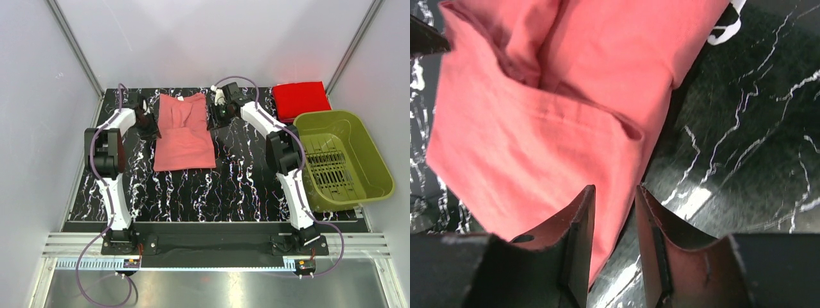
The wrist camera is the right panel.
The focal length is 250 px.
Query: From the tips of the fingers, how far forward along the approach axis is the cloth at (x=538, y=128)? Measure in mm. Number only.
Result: 67
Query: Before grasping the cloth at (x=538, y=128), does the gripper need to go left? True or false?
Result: True.
